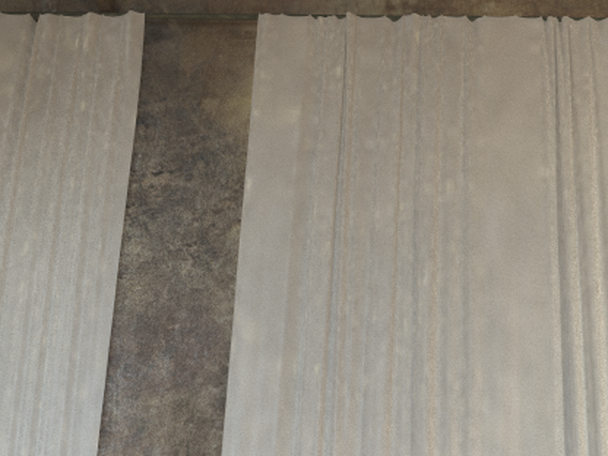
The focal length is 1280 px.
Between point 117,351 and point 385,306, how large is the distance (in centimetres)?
211

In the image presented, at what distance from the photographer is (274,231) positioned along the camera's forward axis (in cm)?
1036

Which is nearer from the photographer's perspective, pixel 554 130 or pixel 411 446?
pixel 411 446

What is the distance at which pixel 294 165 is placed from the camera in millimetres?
10652

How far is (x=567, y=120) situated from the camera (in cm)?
1072

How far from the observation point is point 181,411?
975 cm

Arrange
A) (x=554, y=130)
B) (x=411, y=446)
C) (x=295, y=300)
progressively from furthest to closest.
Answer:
(x=554, y=130), (x=295, y=300), (x=411, y=446)

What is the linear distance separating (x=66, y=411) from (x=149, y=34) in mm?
3695

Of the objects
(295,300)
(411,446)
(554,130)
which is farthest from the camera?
(554,130)

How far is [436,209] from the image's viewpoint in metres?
10.4

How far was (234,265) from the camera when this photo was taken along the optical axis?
34.1 ft

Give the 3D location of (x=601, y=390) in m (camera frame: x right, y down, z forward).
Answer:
(2.22, 1.21, 9.44)

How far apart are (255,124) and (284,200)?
79cm

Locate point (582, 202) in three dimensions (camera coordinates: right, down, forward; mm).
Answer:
(2237, -203, 10329)

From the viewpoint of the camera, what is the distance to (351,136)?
35.4 feet

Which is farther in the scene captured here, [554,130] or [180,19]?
[180,19]

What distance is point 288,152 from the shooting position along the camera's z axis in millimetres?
10740

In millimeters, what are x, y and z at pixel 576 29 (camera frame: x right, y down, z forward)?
(2352, -1688, 11267)

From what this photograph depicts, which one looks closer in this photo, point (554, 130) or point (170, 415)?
point (170, 415)

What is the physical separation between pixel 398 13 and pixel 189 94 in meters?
1.99

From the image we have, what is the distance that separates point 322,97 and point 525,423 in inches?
132

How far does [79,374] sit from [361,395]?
2.15m

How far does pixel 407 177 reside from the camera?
10.6 m
